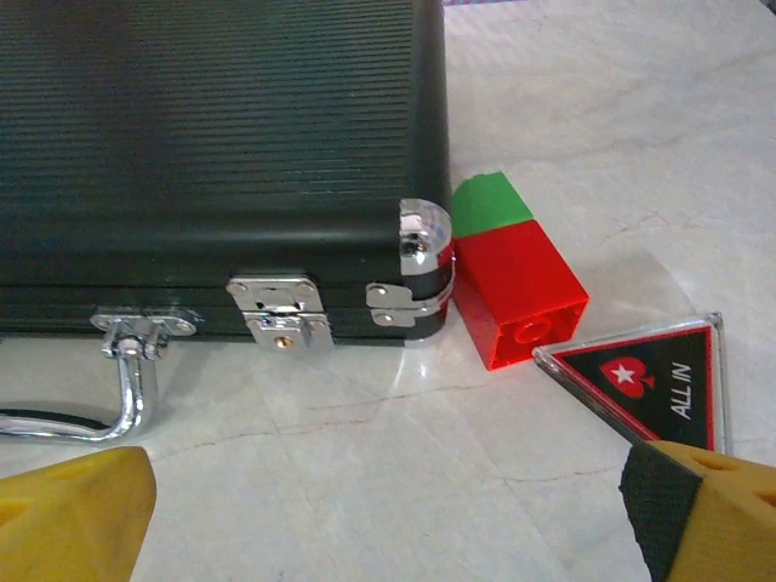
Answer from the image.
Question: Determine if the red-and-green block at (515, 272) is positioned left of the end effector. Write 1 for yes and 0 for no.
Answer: 0

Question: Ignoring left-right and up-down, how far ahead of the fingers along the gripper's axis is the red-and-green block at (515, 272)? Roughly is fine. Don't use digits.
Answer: Eight centimetres

